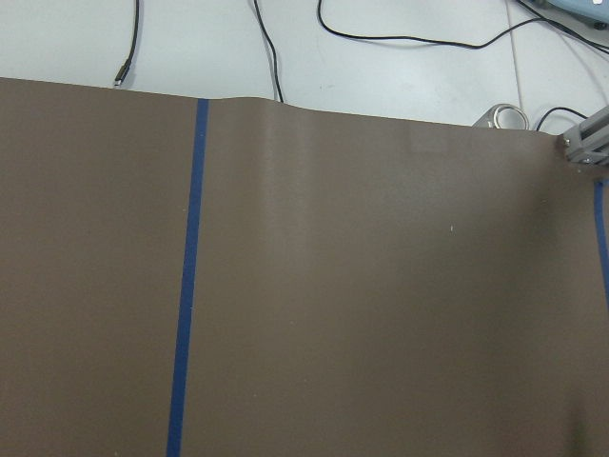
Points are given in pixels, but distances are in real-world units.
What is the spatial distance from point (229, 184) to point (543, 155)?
1.050 feet

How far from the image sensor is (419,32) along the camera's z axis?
0.608m

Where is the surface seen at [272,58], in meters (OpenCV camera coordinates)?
(-0.040, -0.218, 0.560)

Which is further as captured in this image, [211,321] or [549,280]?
[549,280]

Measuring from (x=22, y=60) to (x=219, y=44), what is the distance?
22.6cm

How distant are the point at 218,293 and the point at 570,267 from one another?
0.336m

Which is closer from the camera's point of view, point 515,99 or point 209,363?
point 209,363

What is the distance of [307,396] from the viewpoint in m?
0.358

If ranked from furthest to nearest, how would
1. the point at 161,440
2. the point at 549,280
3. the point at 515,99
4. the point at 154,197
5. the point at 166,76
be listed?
the point at 515,99, the point at 166,76, the point at 549,280, the point at 154,197, the point at 161,440

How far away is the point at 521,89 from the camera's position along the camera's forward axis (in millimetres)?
610

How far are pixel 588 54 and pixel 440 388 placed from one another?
1.850ft

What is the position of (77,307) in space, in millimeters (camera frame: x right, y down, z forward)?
(-179, 61, 347)

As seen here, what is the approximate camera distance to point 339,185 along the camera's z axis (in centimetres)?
41.2

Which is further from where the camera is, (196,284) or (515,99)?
(515,99)

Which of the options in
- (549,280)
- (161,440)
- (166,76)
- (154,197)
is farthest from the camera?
(166,76)

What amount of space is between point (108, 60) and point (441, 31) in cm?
43.9

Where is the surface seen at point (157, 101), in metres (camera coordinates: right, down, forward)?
(-0.135, -0.118, 0.405)

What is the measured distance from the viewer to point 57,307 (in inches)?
13.60

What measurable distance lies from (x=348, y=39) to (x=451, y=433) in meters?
0.480

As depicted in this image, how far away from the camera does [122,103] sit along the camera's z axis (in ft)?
1.308

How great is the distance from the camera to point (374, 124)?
43.4 centimetres

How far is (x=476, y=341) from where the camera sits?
39.4 cm

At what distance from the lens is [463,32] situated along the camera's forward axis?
0.620 metres
